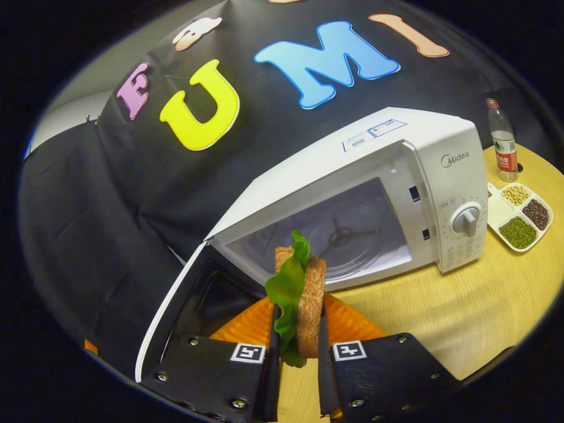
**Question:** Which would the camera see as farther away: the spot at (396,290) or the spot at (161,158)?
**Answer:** spot at (161,158)

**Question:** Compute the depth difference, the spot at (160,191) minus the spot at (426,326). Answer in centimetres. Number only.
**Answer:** 53.0

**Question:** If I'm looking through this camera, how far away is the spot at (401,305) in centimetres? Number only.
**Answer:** 20.8

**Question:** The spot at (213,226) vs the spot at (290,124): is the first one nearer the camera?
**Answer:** No

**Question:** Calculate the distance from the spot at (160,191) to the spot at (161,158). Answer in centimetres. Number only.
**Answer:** 15.9

